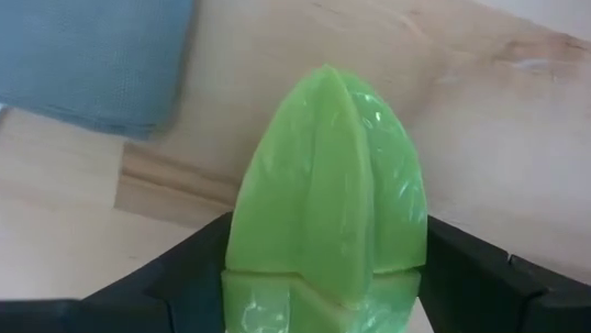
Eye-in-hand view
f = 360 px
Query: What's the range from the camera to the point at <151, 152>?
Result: 104 mm
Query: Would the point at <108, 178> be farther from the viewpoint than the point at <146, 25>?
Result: Yes
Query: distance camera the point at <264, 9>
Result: 93 mm
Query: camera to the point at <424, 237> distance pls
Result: 85 mm
